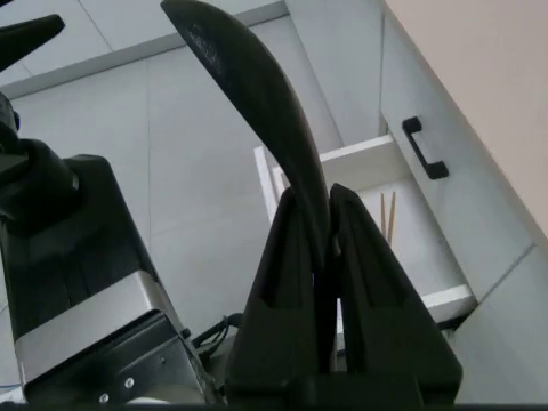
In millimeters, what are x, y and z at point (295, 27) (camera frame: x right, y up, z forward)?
(92, 788, 1638)

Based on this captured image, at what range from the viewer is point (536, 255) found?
11.72 inches

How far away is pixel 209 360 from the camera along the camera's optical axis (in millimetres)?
815

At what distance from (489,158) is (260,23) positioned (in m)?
1.652

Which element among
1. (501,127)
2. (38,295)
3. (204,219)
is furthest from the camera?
(204,219)

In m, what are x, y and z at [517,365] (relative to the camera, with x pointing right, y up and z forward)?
(0.269, -0.178, 0.393)

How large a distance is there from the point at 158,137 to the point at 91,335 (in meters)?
1.290

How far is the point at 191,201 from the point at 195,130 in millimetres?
326

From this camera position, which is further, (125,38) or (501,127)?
(125,38)

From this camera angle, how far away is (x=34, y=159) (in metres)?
0.397

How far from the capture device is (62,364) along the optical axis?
1.156 feet

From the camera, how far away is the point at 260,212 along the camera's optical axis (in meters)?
1.252

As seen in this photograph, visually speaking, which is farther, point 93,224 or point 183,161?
point 183,161

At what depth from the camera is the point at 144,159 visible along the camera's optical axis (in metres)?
1.509

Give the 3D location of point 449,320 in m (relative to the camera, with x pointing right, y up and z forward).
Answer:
(0.289, -0.190, 0.597)

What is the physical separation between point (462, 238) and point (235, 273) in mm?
822

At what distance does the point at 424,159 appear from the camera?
0.471 m

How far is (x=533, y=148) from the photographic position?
0.301 m

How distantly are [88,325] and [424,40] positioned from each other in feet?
1.487

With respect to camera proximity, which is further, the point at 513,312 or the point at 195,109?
the point at 195,109

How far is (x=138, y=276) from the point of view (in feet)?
1.268

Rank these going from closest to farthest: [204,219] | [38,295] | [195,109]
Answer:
1. [38,295]
2. [204,219]
3. [195,109]

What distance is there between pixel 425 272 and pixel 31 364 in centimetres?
59.3
